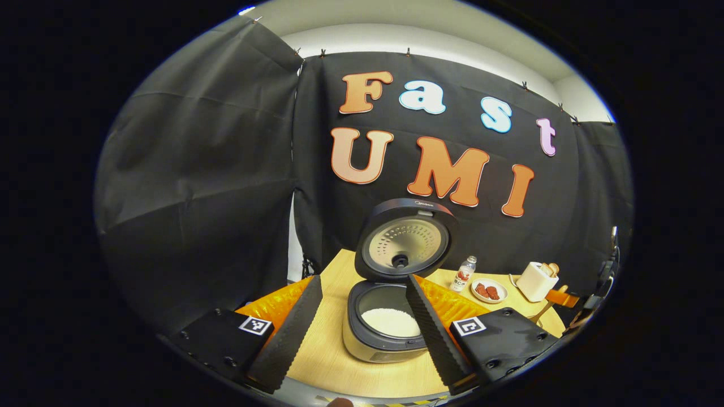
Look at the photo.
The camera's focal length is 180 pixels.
The white plate near [488, 290] has a depth from the camera of 0.583 m.
Between point [223, 157] and the rice cooker near [385, 340], the distance is 0.813 m.
From the lens, point [392, 172] is about 0.840 m away.
Between point [298, 93] and point [395, 216], the one more in the foreground is point [395, 216].
In terms of distance to the camera, between point [386, 189] and the rice cooker near [385, 340] the larger belongs to point [386, 189].
Looking through the camera, point [471, 291] is about 0.615 m away.
